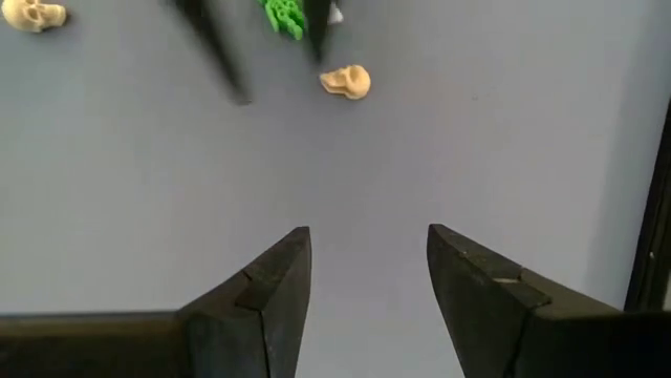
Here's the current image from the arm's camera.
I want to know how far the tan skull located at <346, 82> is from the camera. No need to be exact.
The tan skull located at <346, 82> sits about 0.17 m away.
